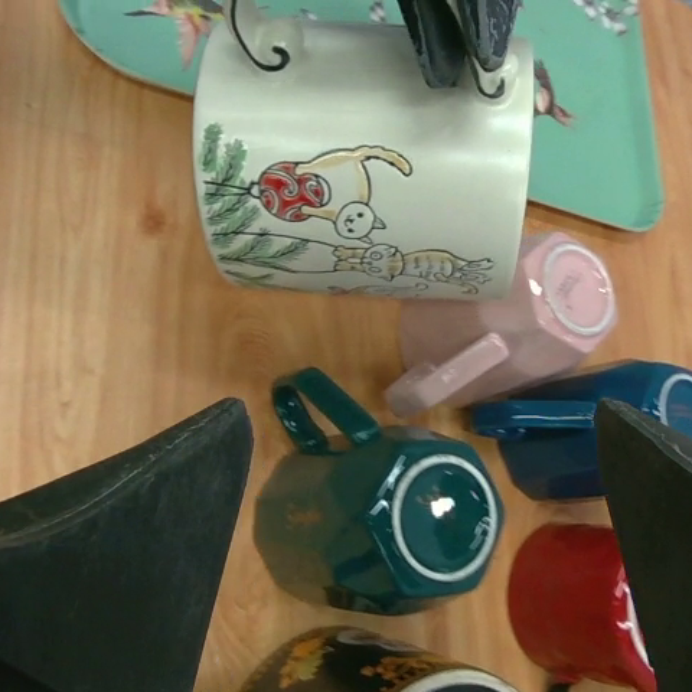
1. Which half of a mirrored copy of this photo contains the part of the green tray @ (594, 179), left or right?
Left
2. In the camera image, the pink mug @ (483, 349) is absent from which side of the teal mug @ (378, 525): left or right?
Left
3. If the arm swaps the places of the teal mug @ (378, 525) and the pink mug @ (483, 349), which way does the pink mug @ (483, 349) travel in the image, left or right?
Left
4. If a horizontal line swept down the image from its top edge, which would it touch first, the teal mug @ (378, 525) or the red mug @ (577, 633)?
The teal mug
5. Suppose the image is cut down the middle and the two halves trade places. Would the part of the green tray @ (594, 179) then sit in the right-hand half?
No
